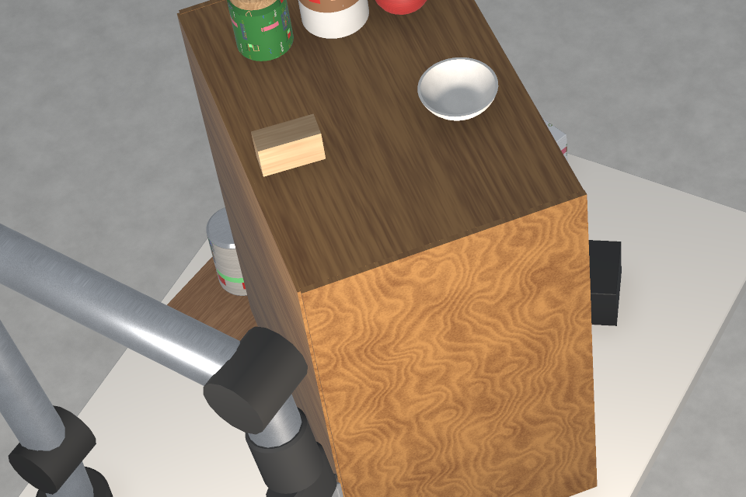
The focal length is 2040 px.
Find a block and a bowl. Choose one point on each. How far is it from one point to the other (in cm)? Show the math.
Block: at (288, 144), depth: about 210.8 cm
Bowl: at (458, 88), depth: about 217.8 cm
Gap in the image plane: about 18.9 cm
Depth gap = 217.8 - 210.8 = 7.0 cm
Total distance = sqrt(gap in the image plane^2 + depth gap^2) = sqrt(18.9^2 + 7.0^2) = 20.2 cm
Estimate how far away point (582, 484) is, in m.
2.489
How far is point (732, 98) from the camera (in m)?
3.852
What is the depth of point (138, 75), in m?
4.053
